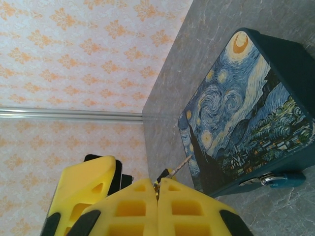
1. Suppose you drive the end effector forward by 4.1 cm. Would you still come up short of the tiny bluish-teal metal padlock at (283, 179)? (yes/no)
Yes.
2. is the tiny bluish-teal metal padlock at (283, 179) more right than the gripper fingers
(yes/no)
Yes.
